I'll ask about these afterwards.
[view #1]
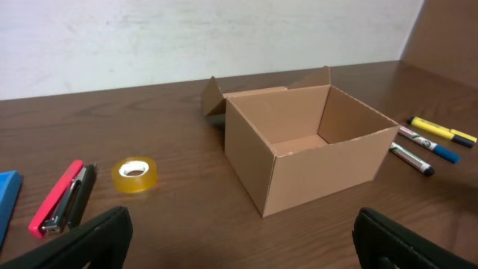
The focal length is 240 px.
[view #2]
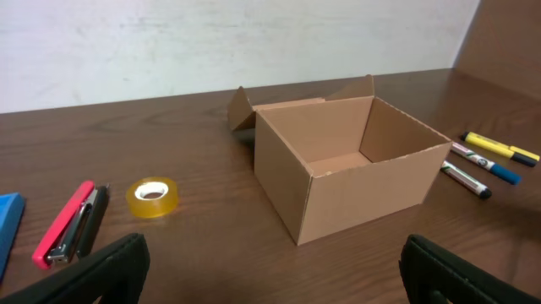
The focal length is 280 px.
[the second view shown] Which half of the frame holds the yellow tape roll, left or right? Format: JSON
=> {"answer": "left"}
